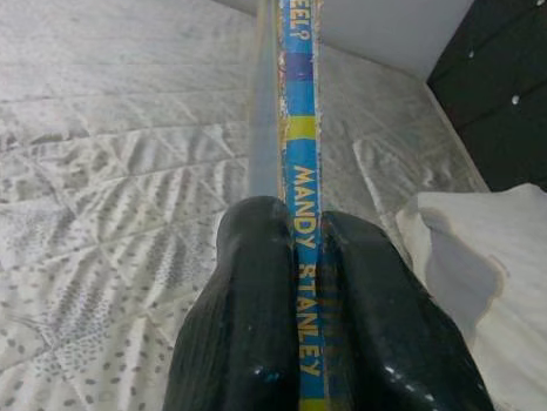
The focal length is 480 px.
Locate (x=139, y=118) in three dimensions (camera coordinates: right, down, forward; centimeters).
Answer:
(-21.1, -13.7, 74.3)

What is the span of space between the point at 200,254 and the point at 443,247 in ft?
1.096

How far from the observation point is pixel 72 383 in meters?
0.421

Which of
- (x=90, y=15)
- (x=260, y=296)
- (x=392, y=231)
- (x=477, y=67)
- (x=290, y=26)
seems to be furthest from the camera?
(x=477, y=67)

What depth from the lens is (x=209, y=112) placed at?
2.739ft

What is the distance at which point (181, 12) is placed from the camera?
1119 millimetres

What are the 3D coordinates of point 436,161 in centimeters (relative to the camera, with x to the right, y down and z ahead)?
(35.2, -9.6, 103.0)

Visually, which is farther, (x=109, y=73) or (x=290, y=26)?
(x=109, y=73)

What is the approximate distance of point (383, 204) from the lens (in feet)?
2.734

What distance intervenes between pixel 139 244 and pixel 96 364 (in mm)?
156

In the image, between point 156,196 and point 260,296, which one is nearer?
point 260,296

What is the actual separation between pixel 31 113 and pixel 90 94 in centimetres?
10.9

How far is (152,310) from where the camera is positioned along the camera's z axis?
50.3 centimetres

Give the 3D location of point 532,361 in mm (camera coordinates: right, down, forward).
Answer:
(268, 161, 496)

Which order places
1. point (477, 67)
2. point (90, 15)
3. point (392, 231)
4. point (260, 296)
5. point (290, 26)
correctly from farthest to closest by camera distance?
point (477, 67), point (90, 15), point (392, 231), point (290, 26), point (260, 296)

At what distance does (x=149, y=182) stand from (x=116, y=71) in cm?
28.4

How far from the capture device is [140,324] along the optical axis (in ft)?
1.597

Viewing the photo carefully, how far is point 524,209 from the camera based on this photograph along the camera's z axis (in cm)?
68.7

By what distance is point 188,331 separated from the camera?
0.227 feet

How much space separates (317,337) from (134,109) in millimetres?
724

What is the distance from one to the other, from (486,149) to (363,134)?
0.960 ft

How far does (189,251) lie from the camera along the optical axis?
1.915 ft
